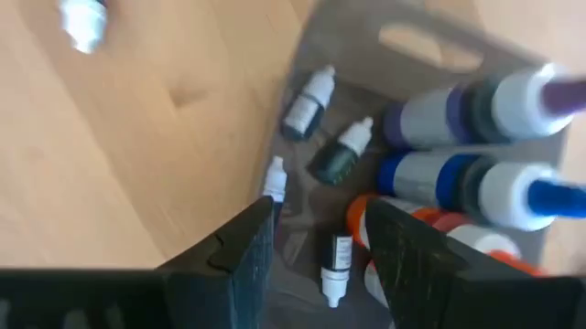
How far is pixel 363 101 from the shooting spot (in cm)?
20.7

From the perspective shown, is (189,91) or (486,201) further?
(189,91)

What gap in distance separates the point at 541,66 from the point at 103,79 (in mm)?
329

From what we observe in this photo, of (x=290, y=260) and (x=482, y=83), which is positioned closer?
(x=482, y=83)

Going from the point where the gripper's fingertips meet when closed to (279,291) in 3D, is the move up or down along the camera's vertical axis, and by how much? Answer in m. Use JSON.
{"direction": "down", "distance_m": 0.064}

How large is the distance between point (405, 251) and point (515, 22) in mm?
265

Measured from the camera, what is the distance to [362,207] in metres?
0.188

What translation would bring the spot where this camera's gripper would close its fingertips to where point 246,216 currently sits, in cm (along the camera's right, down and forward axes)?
(-2.4, -0.3, -2.2)

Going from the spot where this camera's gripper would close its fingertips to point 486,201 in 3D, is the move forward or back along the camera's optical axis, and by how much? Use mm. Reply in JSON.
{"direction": "forward", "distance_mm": 23}

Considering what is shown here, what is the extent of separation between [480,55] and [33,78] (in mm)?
298

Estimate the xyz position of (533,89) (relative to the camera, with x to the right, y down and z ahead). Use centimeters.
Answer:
(10.1, -3.1, 12.4)

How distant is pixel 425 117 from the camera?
17.1cm

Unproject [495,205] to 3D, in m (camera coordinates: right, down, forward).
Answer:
(0.088, 0.018, 0.128)

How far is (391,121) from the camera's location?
0.196 m

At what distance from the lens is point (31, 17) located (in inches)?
6.18

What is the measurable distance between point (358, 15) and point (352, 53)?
0.027m

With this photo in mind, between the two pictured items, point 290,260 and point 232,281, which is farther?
point 290,260

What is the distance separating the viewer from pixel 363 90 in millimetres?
206

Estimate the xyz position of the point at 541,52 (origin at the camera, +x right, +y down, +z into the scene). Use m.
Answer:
(0.210, -0.093, 0.250)

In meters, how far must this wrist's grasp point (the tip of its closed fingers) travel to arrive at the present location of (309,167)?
0.088

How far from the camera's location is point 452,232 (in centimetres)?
13.3

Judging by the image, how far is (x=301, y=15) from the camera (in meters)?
0.194

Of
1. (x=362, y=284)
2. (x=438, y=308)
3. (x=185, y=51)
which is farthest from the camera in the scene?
(x=362, y=284)

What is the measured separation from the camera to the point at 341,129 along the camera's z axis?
0.202 meters

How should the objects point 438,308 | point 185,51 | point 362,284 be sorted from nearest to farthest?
point 438,308 → point 185,51 → point 362,284

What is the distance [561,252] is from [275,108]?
0.926 ft

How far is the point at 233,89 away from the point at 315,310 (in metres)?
0.154
